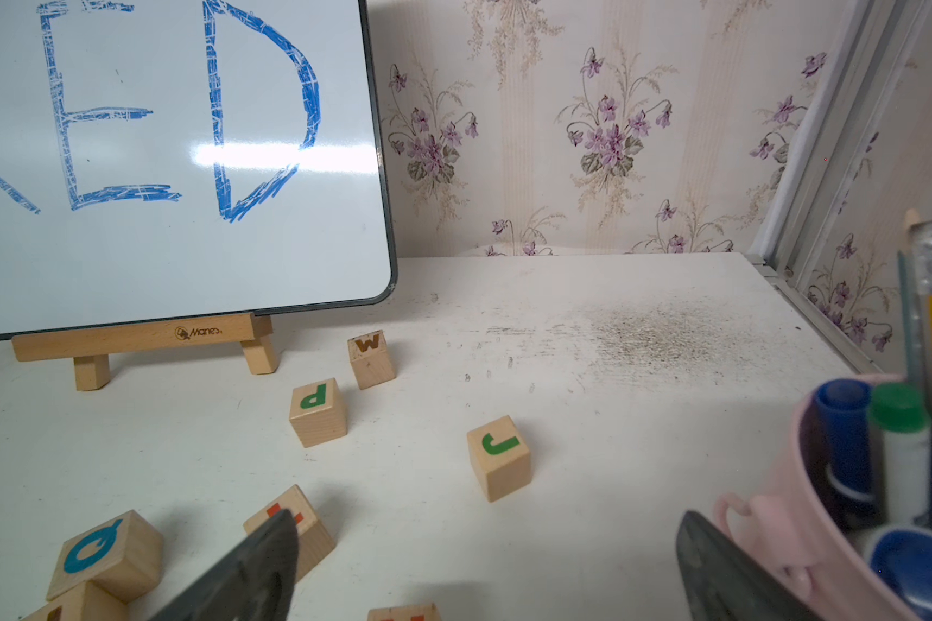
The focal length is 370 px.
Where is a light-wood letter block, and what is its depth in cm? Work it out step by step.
Location: (499, 451)
Endpoints: (474, 470), (527, 445)
Span in the image = √((527 − 474)² + (470 − 445)²) = 59 px
Physical span ≈ 3.3 cm
Depth = focal length × physical span ÷ span in the image = 370 × 3.3 ÷ 59 = 20.7 cm
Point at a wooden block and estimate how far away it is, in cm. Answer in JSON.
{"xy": [115, 555], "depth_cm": 18.1}
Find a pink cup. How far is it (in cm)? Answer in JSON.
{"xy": [788, 534], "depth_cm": 9.9}
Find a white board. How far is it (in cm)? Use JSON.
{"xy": [173, 177], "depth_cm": 28.9}
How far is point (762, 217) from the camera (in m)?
0.45
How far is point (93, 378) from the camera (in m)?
0.32
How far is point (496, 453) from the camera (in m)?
0.21
